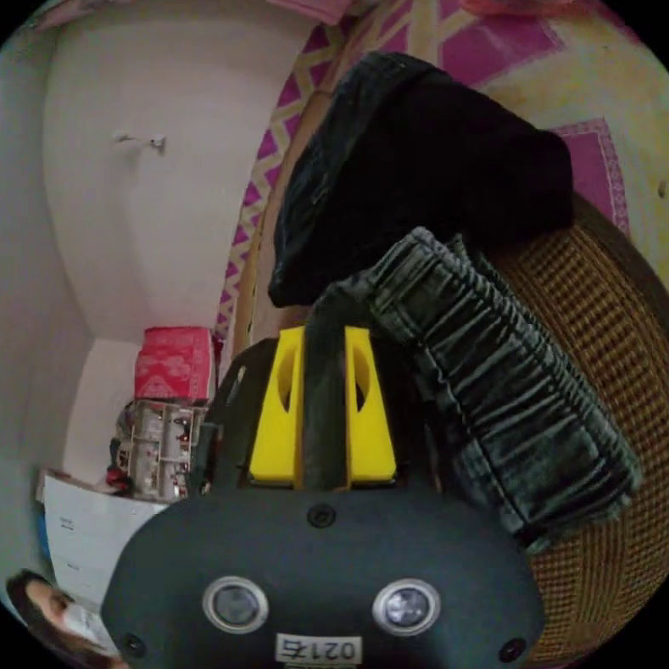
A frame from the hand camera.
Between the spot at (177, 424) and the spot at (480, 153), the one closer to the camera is the spot at (480, 153).
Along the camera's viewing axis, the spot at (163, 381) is 2.7 m out.
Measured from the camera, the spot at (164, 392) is 2.7 m away.
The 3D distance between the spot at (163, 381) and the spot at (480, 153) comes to 3.7 m.
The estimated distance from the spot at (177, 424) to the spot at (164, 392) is 0.5 m.
